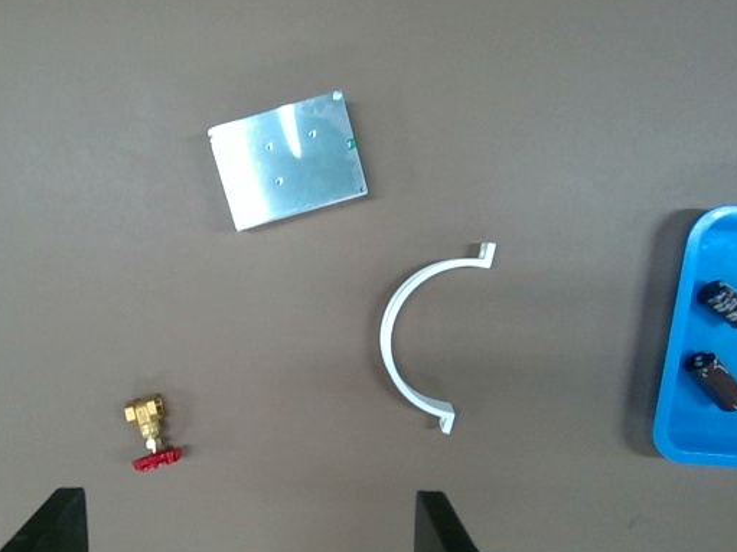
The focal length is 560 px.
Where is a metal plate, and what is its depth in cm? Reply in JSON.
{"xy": [289, 160], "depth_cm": 52.5}
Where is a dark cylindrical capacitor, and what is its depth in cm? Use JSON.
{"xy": [703, 365], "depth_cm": 55.7}
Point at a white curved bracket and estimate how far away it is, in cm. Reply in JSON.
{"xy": [436, 408], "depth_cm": 57.2}
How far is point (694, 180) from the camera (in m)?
0.557
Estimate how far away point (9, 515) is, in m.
0.627
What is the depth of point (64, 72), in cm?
55.3
